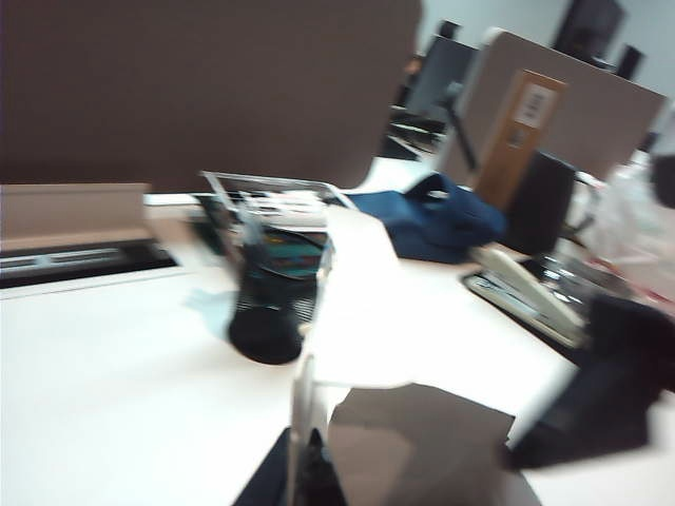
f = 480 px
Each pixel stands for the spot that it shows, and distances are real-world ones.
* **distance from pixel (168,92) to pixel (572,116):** 99.1 centimetres
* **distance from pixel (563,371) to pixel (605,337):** 44.2 centimetres
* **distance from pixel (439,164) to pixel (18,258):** 75.5 centimetres
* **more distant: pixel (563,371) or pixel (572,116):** Pixel (572,116)
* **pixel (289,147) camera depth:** 72.2 centimetres
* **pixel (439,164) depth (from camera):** 99.3 centimetres
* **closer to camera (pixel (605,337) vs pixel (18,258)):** Pixel (605,337)
